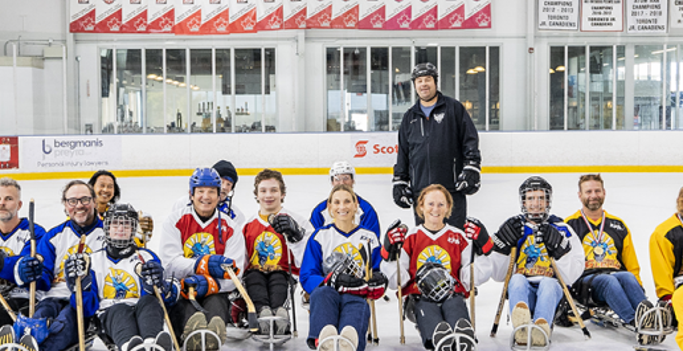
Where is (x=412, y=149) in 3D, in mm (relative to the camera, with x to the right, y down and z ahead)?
(421, -156, 5827)

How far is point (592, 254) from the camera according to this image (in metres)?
5.11

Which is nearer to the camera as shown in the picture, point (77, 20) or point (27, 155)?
point (27, 155)

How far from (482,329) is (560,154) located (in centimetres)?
1186

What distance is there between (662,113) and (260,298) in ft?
49.7

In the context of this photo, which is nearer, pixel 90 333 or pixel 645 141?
pixel 90 333

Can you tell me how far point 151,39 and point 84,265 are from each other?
15746 millimetres

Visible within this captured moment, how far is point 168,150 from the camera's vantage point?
16364 millimetres

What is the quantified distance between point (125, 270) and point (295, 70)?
15378 mm

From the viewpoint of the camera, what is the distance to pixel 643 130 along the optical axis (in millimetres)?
17058

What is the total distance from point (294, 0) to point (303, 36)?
2.35 ft

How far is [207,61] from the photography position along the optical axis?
19.5 meters

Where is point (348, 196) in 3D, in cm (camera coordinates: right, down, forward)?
(3, 10, 459)

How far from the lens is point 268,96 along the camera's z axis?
1958cm

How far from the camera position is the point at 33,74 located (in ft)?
60.5

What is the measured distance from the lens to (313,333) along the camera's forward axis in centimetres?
450

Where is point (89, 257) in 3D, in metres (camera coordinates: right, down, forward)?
(-1.13, 0.37, 4.32)

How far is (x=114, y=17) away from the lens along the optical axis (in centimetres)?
1939

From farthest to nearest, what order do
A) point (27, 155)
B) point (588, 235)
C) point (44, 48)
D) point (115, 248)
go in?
1. point (44, 48)
2. point (27, 155)
3. point (588, 235)
4. point (115, 248)

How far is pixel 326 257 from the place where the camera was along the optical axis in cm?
459

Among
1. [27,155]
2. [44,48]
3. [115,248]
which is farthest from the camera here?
[44,48]

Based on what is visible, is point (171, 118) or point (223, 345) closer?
point (223, 345)

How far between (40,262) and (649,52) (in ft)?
54.5
